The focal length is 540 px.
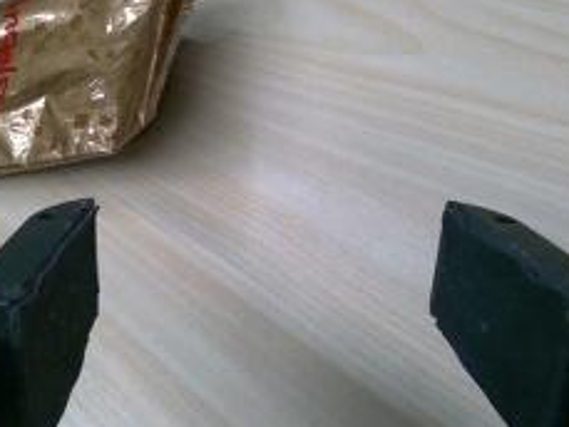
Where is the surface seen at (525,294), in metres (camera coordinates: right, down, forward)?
(0.033, 0.011, 0.079)

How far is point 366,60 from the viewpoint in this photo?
191mm

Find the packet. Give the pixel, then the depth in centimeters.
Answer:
(8, 78), 19.5 centimeters

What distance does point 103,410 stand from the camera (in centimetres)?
14.7

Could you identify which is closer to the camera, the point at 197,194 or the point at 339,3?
the point at 197,194

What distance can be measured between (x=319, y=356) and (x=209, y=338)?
3.1 centimetres

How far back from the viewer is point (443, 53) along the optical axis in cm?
18.5

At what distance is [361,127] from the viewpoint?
177mm

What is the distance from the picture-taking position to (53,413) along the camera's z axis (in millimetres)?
74

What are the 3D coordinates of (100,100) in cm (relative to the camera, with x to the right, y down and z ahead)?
(-6.2, -3.8, 17.5)

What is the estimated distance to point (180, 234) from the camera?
171 mm

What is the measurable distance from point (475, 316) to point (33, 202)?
0.162m

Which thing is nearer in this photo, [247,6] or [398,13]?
[398,13]

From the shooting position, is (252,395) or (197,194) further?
(197,194)

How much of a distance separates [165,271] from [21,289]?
0.331ft

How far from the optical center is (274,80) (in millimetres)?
196

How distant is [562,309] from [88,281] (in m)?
0.070

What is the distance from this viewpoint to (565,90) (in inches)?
6.59
